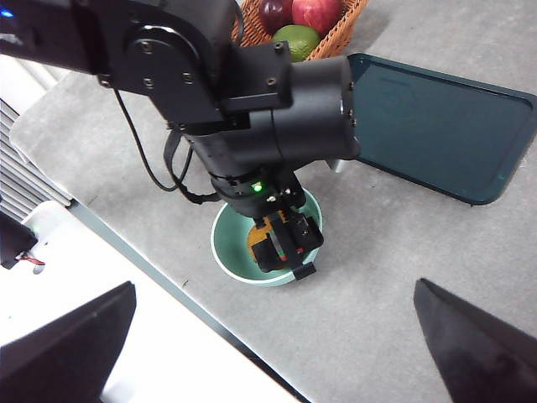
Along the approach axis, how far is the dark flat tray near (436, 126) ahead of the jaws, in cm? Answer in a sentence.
The approach depth from the fingertips to the dark flat tray near (436, 126) is about 35.7 centimeters.
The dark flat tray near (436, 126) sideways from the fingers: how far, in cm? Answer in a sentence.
To line the gripper up with the dark flat tray near (436, 126), it needs to move 19.5 centimeters right.
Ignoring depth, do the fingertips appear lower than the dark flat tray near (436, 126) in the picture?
Yes.
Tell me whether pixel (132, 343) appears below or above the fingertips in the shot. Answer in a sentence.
In the shot, pixel (132, 343) is below the fingertips.
